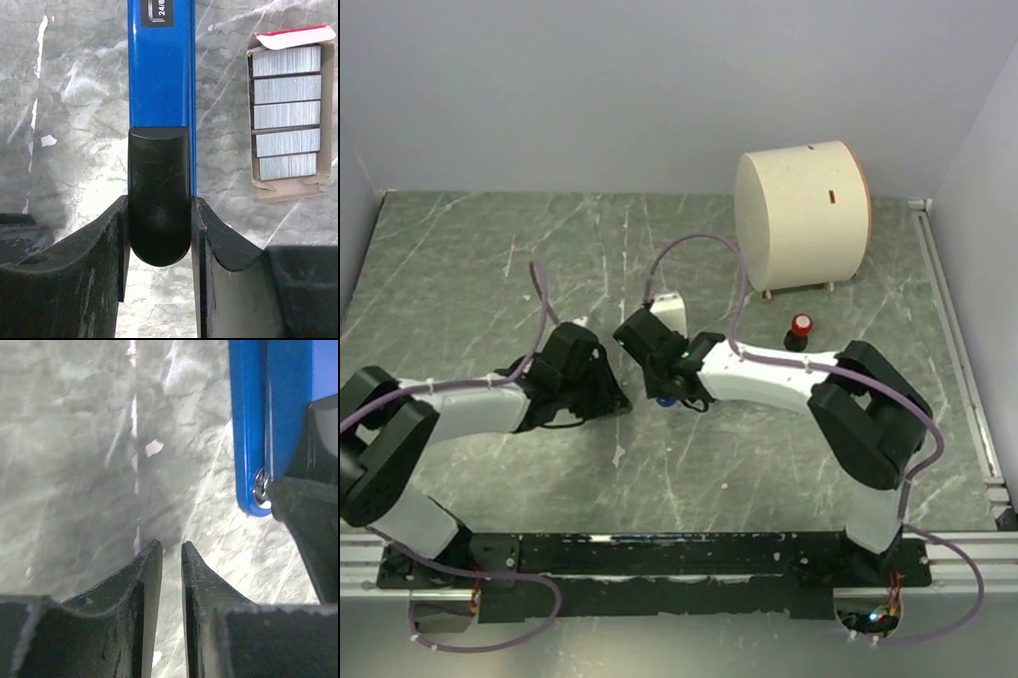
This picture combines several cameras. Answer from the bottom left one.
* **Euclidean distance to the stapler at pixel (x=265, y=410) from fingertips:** 7.9 cm.
